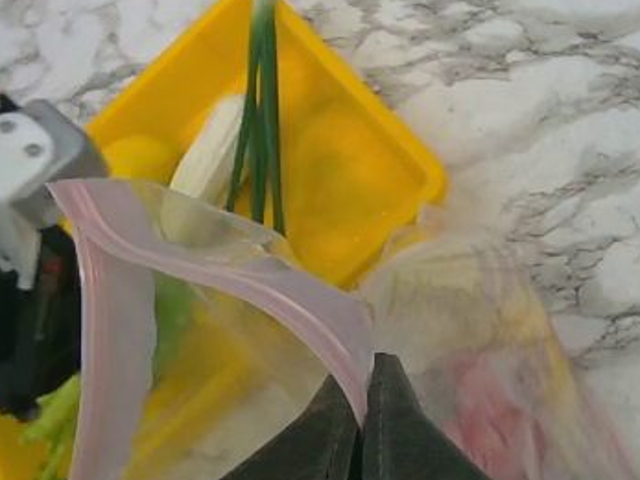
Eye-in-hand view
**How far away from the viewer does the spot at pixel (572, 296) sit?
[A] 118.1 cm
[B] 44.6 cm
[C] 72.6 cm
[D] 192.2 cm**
B

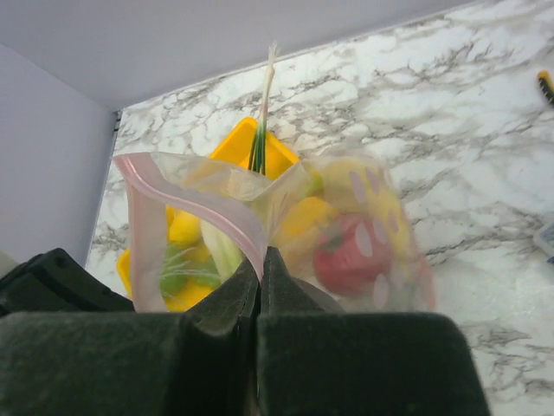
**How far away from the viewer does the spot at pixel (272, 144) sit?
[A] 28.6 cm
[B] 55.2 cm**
B

